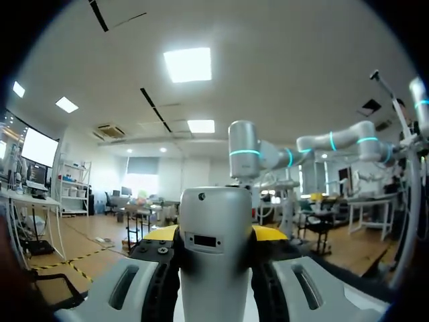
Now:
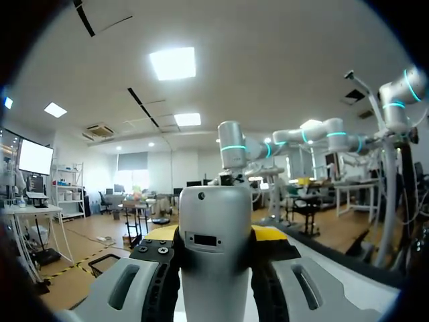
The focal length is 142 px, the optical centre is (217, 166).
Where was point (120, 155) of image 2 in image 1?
[131, 158]
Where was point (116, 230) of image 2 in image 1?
[117, 233]
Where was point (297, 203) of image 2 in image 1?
[309, 219]
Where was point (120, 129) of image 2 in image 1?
[132, 131]
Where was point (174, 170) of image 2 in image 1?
[185, 178]
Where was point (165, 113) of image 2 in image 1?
[178, 118]
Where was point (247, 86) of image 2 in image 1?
[263, 93]
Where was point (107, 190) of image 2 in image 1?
[114, 191]
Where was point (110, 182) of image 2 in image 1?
[118, 184]
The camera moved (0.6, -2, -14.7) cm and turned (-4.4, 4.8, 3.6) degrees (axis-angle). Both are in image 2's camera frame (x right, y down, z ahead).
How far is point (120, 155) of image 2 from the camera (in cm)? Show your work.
In image 1: (131, 158)
Lens distortion: too large to triangulate
Depth: about 480.4 cm
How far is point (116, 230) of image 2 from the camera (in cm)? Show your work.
In image 1: (117, 233)
Lens distortion: too large to triangulate
Depth: about 247.1 cm
